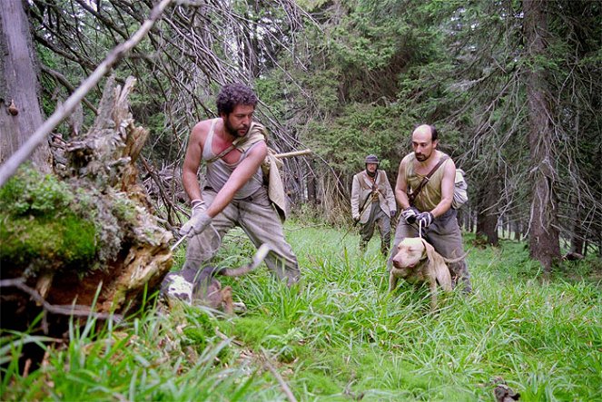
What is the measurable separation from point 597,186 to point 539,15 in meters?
3.76

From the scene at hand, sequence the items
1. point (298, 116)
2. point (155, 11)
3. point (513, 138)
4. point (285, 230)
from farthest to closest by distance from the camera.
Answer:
point (298, 116) → point (513, 138) → point (285, 230) → point (155, 11)

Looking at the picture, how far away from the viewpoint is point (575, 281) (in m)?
8.44

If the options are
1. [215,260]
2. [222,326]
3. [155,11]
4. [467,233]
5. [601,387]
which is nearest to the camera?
[155,11]

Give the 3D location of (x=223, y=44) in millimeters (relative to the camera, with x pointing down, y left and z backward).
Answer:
(-1732, 851, -4926)

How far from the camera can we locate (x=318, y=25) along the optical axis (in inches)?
184

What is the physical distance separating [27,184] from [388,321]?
3.24 metres

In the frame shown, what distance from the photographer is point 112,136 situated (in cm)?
275

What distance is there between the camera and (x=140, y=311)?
2.68 m

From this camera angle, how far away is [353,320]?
4.11 meters

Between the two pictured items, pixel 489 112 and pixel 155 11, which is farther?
pixel 489 112

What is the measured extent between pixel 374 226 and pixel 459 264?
9.83 ft

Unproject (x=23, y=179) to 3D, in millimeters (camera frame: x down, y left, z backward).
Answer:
(-108, 1372, -2207)

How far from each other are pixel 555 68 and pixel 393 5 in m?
3.95

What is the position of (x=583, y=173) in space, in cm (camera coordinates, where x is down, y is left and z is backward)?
(-56, -583, -923)

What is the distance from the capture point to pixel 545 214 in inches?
354

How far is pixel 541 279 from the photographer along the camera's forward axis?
8867 mm

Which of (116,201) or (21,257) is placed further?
(116,201)

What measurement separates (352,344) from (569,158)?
22.4 feet

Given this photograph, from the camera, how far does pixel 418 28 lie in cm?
1317

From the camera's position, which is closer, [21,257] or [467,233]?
[21,257]

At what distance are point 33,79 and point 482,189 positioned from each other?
1452 cm

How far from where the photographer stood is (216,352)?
2420 millimetres
